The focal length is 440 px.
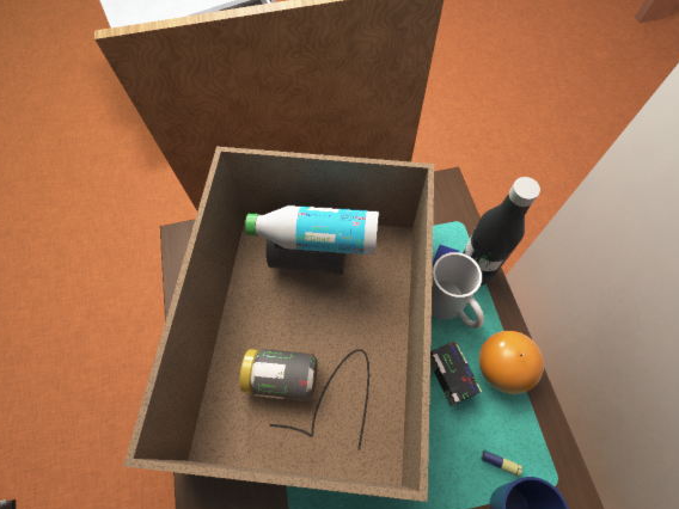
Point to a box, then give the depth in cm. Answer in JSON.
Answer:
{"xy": [453, 373], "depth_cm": 60.6}

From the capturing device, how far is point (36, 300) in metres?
1.495

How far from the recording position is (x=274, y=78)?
0.807 meters

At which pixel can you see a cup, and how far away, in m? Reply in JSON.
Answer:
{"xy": [530, 508], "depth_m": 0.563}

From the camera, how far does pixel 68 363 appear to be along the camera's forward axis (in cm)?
140.2

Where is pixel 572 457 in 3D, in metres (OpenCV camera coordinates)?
(0.312, 0.271, 0.594)

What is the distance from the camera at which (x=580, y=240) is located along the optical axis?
1.047m

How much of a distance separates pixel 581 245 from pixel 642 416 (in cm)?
39.4

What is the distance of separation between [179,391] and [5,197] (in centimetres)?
157.9

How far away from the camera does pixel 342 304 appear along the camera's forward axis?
69.0 centimetres

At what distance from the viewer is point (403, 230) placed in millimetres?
744

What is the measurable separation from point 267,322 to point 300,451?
0.618 feet

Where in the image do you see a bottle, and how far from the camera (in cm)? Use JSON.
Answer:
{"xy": [318, 230], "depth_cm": 56.7}

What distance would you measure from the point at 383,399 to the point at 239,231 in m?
0.349

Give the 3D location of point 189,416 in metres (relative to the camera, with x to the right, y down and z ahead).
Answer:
(-0.197, 0.212, 0.591)

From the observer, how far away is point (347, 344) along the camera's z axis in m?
0.663

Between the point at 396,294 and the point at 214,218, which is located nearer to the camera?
the point at 214,218

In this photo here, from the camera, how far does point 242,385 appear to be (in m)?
0.593

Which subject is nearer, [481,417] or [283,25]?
[481,417]

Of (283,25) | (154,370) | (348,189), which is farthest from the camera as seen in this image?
(283,25)
